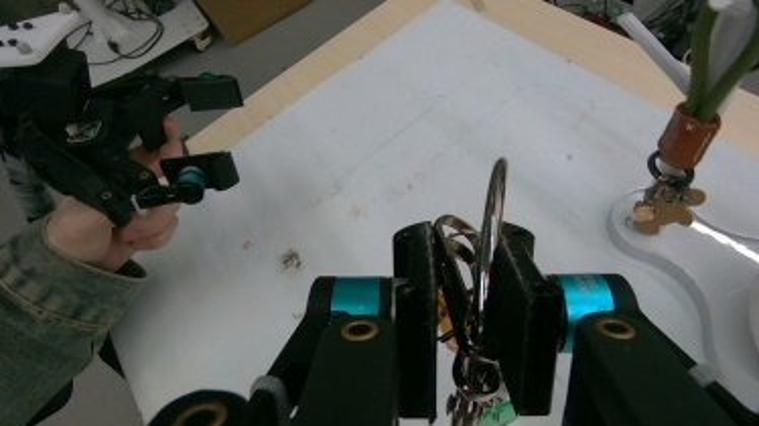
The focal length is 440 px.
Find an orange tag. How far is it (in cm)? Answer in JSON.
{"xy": [686, 136], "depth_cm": 22.5}
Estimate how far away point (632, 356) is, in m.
0.063
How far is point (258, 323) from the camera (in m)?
0.372
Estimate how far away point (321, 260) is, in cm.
39.0
